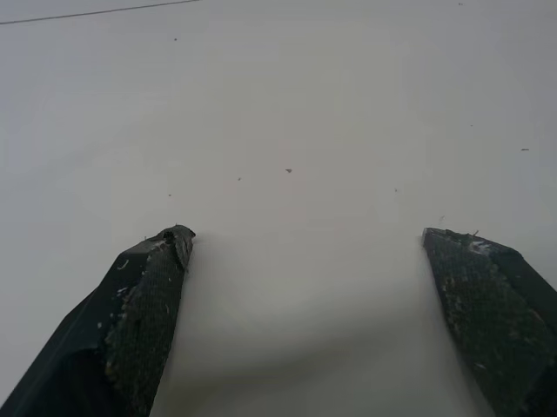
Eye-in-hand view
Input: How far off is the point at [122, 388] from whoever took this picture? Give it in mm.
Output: Somewhere near 62 millimetres.
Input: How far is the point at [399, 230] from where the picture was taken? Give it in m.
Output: The depth is 0.107 metres.
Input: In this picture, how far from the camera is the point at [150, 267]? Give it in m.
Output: It's 0.074 metres away.
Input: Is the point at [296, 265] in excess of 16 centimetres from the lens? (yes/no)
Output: no
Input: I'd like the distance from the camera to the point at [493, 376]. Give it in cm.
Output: That's 6.9 centimetres.
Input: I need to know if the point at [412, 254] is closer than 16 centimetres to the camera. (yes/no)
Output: yes
